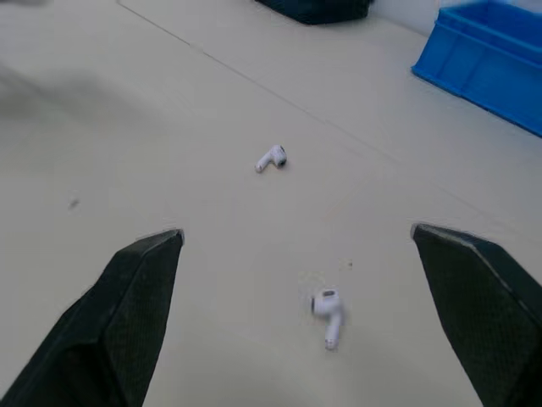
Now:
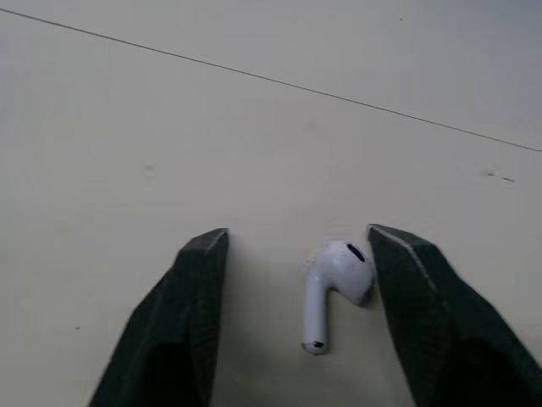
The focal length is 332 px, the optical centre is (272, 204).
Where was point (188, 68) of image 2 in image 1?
[260, 81]
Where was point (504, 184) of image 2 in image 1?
[376, 166]
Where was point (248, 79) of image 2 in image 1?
[285, 93]
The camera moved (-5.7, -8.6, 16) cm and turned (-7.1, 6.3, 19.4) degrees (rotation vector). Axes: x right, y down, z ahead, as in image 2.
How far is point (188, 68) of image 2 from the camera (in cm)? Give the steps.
Same point in image 1: (260, 81)
Lens distortion: small
Without the rotation = (260, 81) rotated by (7.1, -6.3, -19.4) degrees = (172, 48)
Disparity in y = 48 − 68 = -20 px
Pixels from centre = 48 − 204 = -156 px
Depth = (focal length × move down − pixels from centre × move ahead) / disparity = (332 × (-8.6) − (-156) × 16) / (-20) = (-2855.2 − (-2496)) / (-20) = -359.2 / (-20) = 18.0 cm
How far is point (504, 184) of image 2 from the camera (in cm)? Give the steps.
Same point in image 1: (376, 166)
Lens distortion: small
Without the rotation = (376, 166) rotated by (7.1, -6.3, -19.4) degrees = (315, 99)
Disparity in x = 315 − 504 = -189 px
Pixels from centre = 315 − 272 = 43 px
Depth = (focal length × move right − pixels from centre × move ahead) / disparity = (332 × (-5.7) − 43 × 16) / (-189) = (-1892.4 − 688) / (-189) = -2580.4 / (-189) = 13.7 cm
